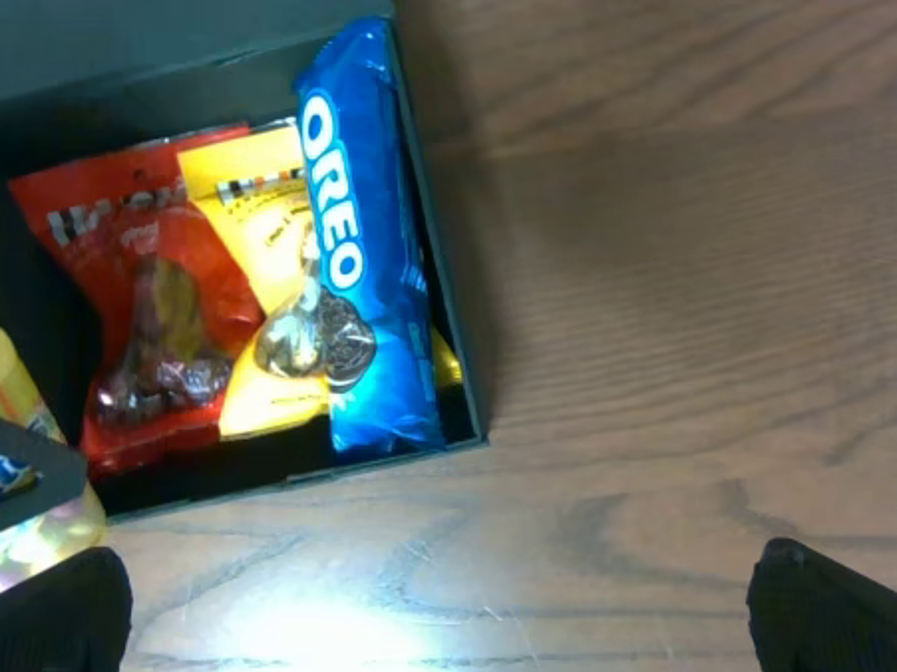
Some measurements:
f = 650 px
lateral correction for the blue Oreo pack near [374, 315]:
left
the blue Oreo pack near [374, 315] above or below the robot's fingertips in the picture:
above
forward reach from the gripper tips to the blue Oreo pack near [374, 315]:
15.9 cm
